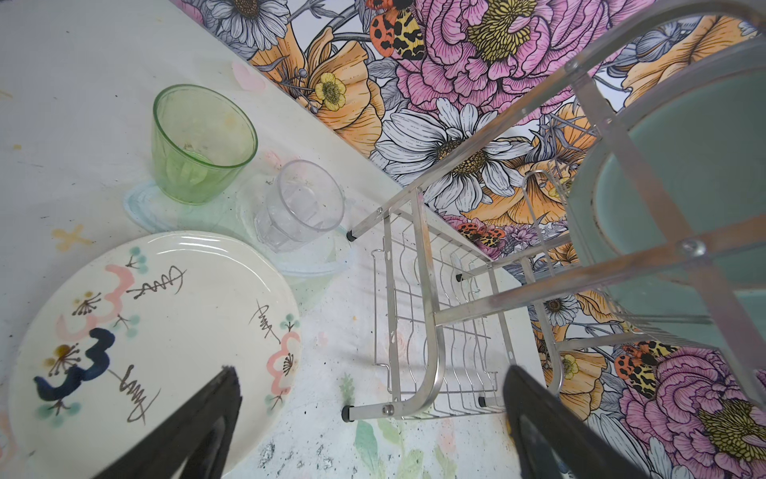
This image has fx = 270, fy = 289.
**Question:** Tell me whether the jaws would still fall short of the white plate at (182, 303) once pushed 59 millimetres along their axis.
**Answer:** Yep

**Question:** Say whether the arm needs to shift left or right to align with the white plate at (182, 303).
**Answer:** Left

**Question:** How far in front of the end effector tip, along its axis, is the dish rack at (445, 315) (mm)?
**Answer:** ~127 millimetres

**Question:** Relative to where the hand is now, is the dish rack at (445, 315) left or right?
**Answer:** Right

